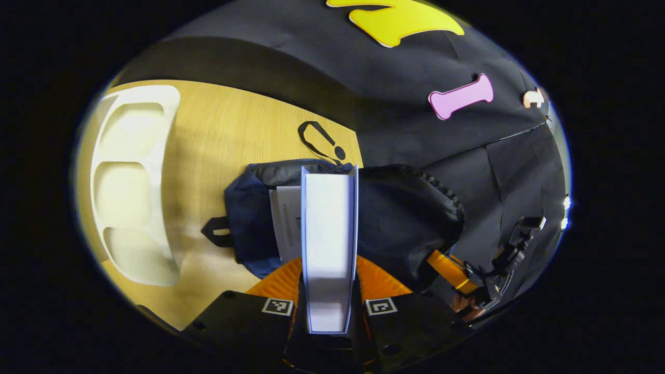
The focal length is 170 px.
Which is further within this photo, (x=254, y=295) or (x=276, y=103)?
(x=276, y=103)

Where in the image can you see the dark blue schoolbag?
(405,218)

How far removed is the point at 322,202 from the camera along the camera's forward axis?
11.7 cm

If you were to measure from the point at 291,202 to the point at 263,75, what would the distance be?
35.5cm

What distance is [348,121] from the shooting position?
0.573 meters

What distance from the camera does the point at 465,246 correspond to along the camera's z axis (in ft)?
1.911

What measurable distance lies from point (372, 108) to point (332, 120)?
166 mm

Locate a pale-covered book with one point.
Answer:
[329,228]

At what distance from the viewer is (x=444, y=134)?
558 mm

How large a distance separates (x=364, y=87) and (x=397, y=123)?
10.94 inches

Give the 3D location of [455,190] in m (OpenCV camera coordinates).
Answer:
(0.550, 0.009, 0.582)

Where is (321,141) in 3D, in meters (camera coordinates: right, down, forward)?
(-0.032, -0.174, 0.505)

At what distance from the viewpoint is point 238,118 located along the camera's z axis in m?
0.310

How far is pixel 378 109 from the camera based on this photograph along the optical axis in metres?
0.483

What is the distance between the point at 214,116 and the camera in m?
0.264

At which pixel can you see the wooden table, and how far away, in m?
(233, 130), 0.300 m

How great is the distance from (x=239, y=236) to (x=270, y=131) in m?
0.289

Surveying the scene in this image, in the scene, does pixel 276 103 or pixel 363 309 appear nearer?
pixel 363 309

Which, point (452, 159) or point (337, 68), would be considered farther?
point (452, 159)

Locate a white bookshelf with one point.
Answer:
[135,187]

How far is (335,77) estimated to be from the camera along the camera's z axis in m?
0.328
